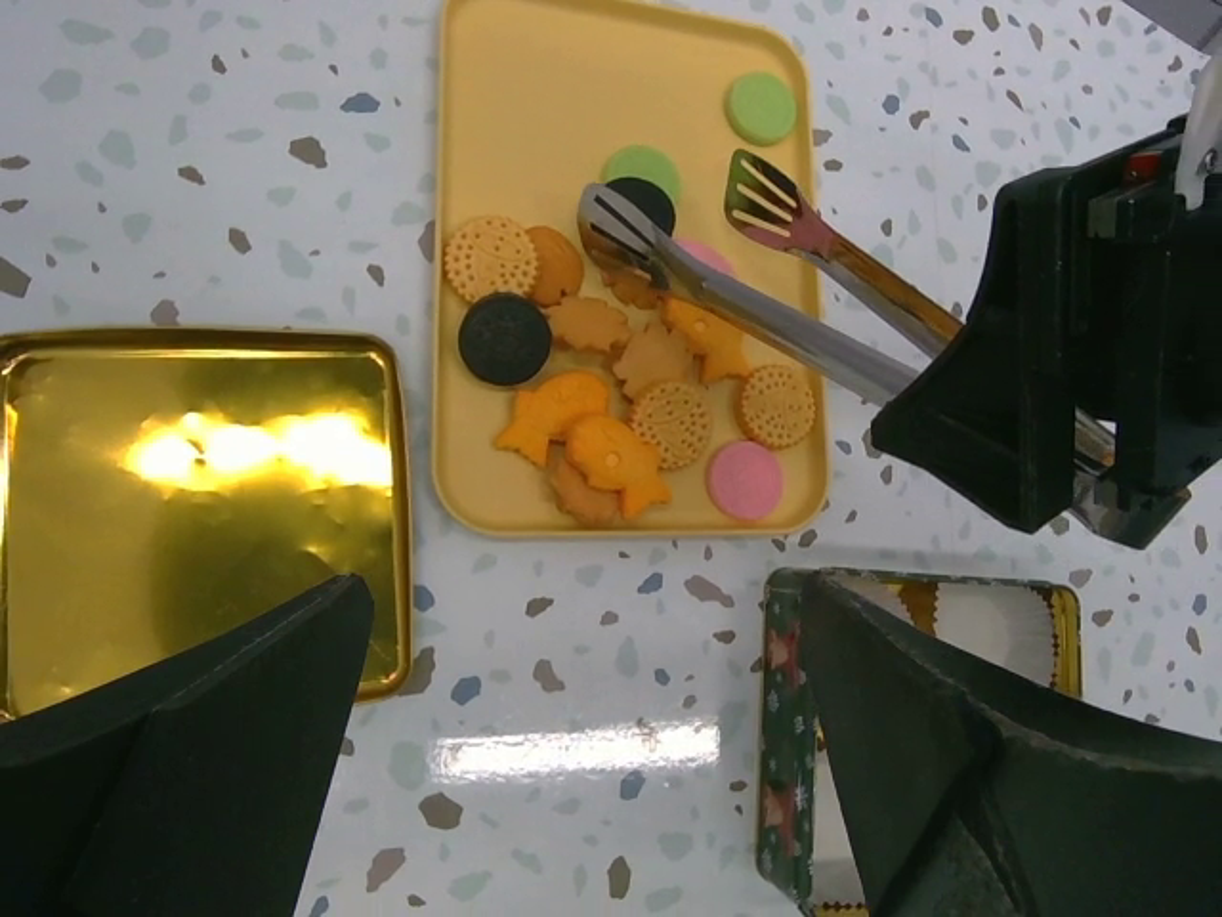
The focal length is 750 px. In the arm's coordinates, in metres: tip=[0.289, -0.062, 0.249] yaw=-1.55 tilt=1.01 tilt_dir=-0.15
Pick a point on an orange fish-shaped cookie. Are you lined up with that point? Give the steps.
Orange fish-shaped cookie: at (569, 396)
Spot straight below the gripper: (474, 581)
Error right in the picture ≈ 0.043 m
Error up in the picture ≈ 0.092 m
Picture right, in the arm's axes = (cos(yaw), sin(yaw)) = (cos(-1.55), sin(-1.55)) = (0.021, -1.000)
Picture up, in the arm's axes = (-sin(yaw), cos(yaw)) = (1.000, 0.021)
Move = error right · picture right + error up · picture up = 0.043 · (0.021, -1.000) + 0.092 · (1.000, 0.021) = (0.093, -0.041) m
Target = tip + move = (0.289, -0.062) + (0.093, -0.041) = (0.382, -0.103) m
Length of the move = √(0.093² + (-0.041)²) = 0.102 m
Lined up (within 0.02 m)? 0.102 ≥ 0.02, so no
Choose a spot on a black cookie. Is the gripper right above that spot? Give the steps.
Black cookie: at (506, 333)
Spot straight below the gripper: (474, 581)
Error right in the picture ≈ 0.011 m
Error up in the picture ≈ 0.121 m
Picture right, in the arm's axes = (cos(yaw), sin(yaw)) = (cos(-1.55), sin(-1.55)) = (0.021, -1.000)
Picture up, in the arm's axes = (-sin(yaw), cos(yaw)) = (1.000, 0.021)
Move = error right · picture right + error up · picture up = 0.011 · (0.021, -1.000) + 0.121 · (1.000, 0.021) = (0.121, -0.008) m
Target = tip + move = (0.289, -0.062) + (0.121, -0.008) = (0.410, -0.070) m
Length of the move = √(0.121² + (-0.008)²) = 0.121 m
Lined up (within 0.02 m)? 0.121 ≥ 0.02, so no
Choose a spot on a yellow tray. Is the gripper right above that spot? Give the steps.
Yellow tray: at (554, 85)
Spot straight below the gripper: (474, 581)
Error right in the picture ≈ 0.036 m
Error up in the picture ≈ 0.275 m
Picture right, in the arm's axes = (cos(yaw), sin(yaw)) = (cos(-1.55), sin(-1.55)) = (0.021, -1.000)
Picture up, in the arm's axes = (-sin(yaw), cos(yaw)) = (1.000, 0.021)
Move = error right · picture right + error up · picture up = 0.036 · (0.021, -1.000) + 0.275 · (1.000, 0.021) = (0.276, -0.030) m
Target = tip + move = (0.289, -0.062) + (0.276, -0.030) = (0.565, -0.092) m
Length of the move = √(0.276² + (-0.030)²) = 0.278 m
Lined up (within 0.02 m)? 0.278 ≥ 0.02, so no
